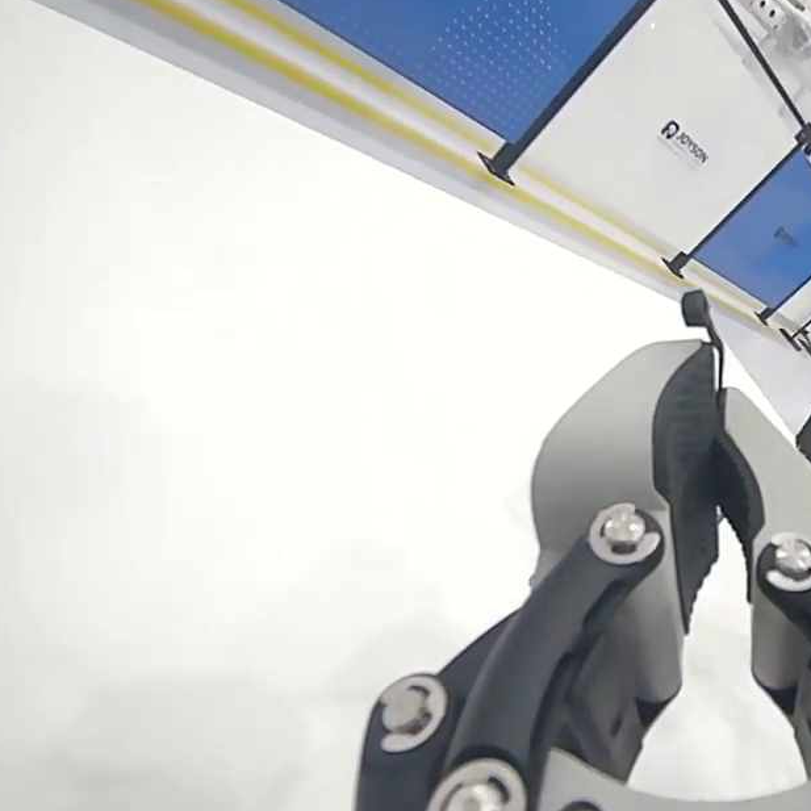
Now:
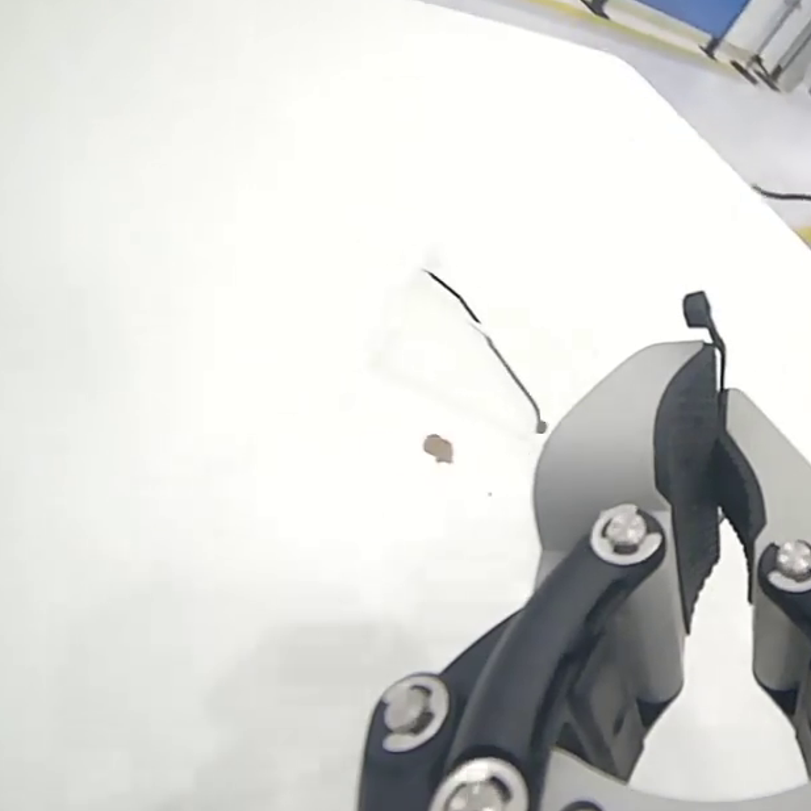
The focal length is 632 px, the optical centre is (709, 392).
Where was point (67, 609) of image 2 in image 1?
[278, 616]
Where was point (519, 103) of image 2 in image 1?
[625, 333]
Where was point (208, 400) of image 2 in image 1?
[391, 496]
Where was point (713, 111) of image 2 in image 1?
[758, 363]
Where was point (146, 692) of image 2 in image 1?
[313, 696]
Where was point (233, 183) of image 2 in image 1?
[432, 349]
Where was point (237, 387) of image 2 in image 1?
[410, 492]
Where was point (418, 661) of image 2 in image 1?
hidden
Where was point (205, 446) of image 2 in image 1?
[383, 528]
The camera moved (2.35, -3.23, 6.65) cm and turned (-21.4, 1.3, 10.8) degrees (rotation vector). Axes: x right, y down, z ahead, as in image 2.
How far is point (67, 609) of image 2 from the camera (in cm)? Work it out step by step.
In image 1: (278, 616)
Lens distortion: too large to triangulate
Estimated depth ≈ 14.6 cm
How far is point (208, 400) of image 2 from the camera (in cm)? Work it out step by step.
In image 1: (391, 496)
Lens distortion: too large to triangulate
Estimated depth ≈ 20.1 cm
